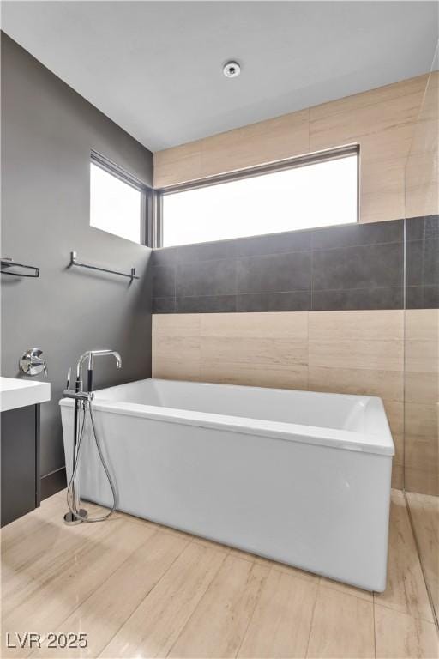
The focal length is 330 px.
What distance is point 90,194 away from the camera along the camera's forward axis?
239 cm

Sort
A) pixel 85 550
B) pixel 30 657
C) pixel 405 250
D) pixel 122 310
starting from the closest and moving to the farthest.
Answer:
1. pixel 30 657
2. pixel 85 550
3. pixel 405 250
4. pixel 122 310

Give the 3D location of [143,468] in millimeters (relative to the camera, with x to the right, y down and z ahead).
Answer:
(-397, 724, 1715)

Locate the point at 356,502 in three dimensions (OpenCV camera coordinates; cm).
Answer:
(54, 68, 129)

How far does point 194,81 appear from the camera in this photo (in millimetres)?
2148

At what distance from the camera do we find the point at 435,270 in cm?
135

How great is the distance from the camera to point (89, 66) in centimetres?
203

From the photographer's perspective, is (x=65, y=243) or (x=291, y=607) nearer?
(x=291, y=607)

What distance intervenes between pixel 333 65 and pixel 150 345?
2430 millimetres

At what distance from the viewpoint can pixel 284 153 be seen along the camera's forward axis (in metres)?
2.50

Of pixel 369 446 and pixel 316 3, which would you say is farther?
pixel 316 3

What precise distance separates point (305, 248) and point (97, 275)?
1559 mm

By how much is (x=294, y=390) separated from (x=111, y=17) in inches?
94.7

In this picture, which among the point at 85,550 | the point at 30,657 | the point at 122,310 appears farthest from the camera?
the point at 122,310

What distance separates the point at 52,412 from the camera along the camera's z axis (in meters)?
2.10

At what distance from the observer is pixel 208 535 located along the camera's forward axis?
1589 mm

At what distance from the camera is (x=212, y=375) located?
2.75m

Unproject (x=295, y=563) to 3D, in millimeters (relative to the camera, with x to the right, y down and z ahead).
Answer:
(327, 1007, 1414)

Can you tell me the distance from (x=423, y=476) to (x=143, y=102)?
9.58ft

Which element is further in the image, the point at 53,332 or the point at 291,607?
the point at 53,332

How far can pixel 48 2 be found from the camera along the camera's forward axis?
1.64m

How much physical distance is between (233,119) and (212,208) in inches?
27.1

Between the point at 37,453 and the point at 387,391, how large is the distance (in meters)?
2.02
